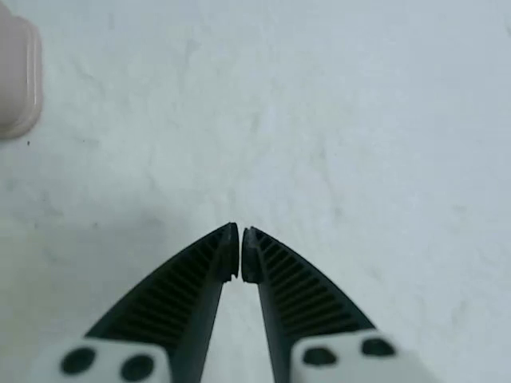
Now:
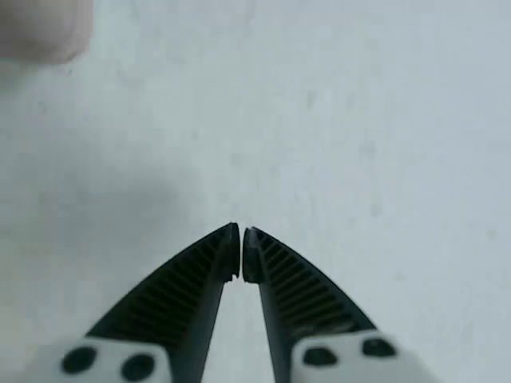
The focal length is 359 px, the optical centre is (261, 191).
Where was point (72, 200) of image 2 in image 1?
[49, 255]
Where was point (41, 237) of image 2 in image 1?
[26, 295]
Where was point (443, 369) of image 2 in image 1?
[444, 357]
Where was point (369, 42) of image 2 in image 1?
[310, 52]
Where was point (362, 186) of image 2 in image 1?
[327, 189]
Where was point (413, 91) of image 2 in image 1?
[362, 89]
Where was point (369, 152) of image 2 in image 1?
[329, 156]
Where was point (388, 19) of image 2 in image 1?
[325, 27]
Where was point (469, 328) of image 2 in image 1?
[463, 311]
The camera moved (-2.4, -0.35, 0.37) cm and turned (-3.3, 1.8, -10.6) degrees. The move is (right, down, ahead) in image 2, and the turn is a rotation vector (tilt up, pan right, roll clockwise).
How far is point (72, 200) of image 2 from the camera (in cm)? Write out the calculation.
In image 1: (49, 255)
Lens distortion: small
With the camera's turn undone = (49, 255) rotated by (3.3, -1.8, 10.6) degrees = (28, 193)
Shift in x = 28 - 72 = -44 px
Pixels from centre = 28 - 261 = -233 px
Depth = (focal length * move right - pixels from centre * move ahead) / shift = (359 * (-2.4) - (-233) * 0.37) / (-44) = (-861.6 - (-86.21)) / (-44) = -775.39 / (-44) = 17.6 cm
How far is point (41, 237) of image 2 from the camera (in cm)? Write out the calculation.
In image 1: (26, 295)
Lens distortion: small
With the camera's turn undone = (26, 295) rotated by (3.3, -1.8, 10.6) degrees = (-1, 229)
Shift in x = -1 - 41 = -42 px
Pixels from centre = -1 - 261 = -262 px
Depth = (focal length * move right - pixels from centre * move ahead) / shift = (359 * (-2.4) - (-262) * 0.37) / (-42) = (-861.6 - (-96.94)) / (-42) = -764.66 / (-42) = 18.2 cm
